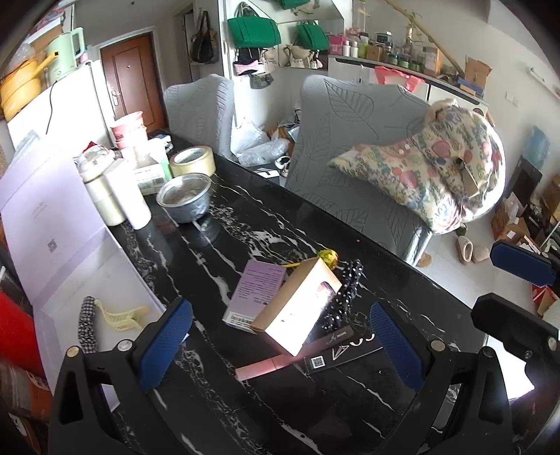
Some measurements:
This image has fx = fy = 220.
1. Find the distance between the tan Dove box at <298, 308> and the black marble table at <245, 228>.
about 17.8 centimeters
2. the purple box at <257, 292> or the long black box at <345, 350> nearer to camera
the long black box
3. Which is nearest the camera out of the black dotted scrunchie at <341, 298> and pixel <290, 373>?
pixel <290, 373>
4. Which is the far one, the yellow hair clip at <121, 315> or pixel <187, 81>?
pixel <187, 81>
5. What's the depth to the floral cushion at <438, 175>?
about 28.5 centimeters
